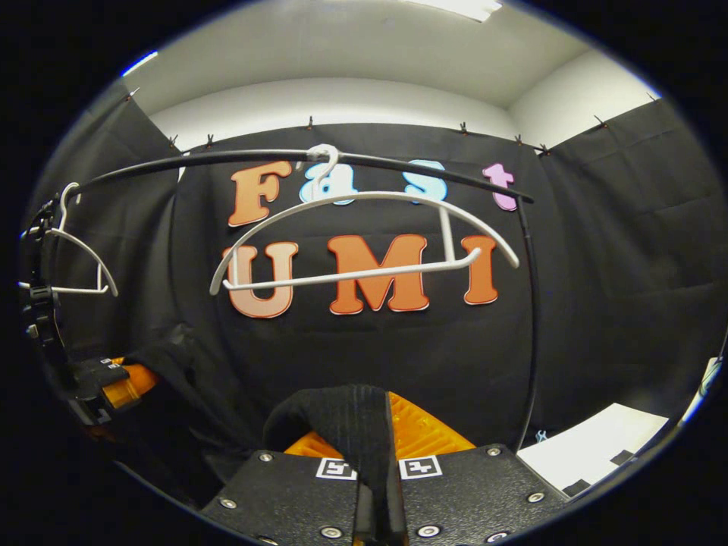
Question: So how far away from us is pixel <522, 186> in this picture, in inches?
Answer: 40.0

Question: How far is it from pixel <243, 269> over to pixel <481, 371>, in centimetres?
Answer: 108.8

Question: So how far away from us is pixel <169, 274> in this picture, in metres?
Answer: 0.766

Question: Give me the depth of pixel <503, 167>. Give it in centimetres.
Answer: 103.0

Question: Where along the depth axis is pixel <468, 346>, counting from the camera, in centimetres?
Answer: 86.4

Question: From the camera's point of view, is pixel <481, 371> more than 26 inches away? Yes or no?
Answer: yes

